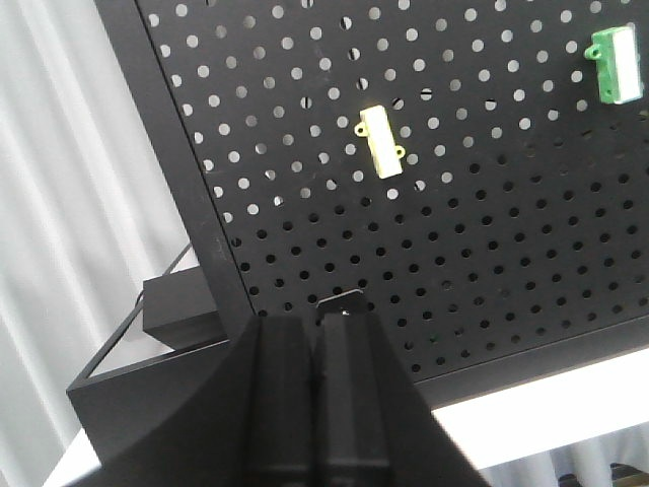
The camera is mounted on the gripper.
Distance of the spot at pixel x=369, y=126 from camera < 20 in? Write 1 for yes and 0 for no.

1

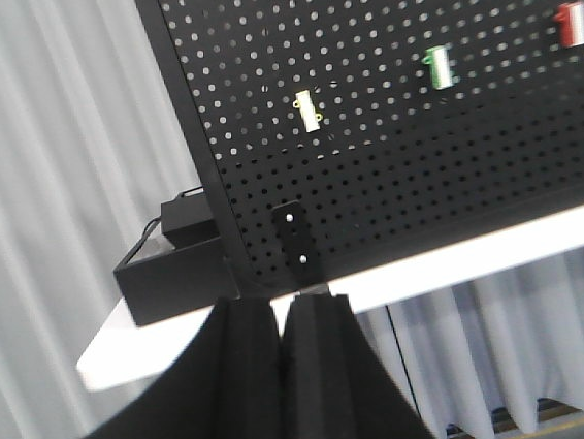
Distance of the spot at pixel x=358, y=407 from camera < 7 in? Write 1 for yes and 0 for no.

1

